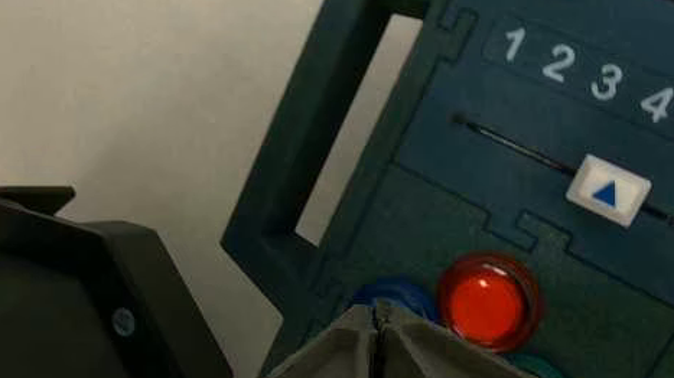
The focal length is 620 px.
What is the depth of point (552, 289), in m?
0.188
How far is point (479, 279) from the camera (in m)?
0.189
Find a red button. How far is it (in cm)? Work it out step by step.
Location: (488, 293)
Edges: (442, 275), (536, 322)
Size in the image = √((536 - 442)² + (322 - 275)²) = 105 px
Physical size ≈ 3.2 cm
Depth = focal length × physical size / size in the image = 620 × 3.2 / 105 = 18.9 cm
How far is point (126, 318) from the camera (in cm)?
20.8
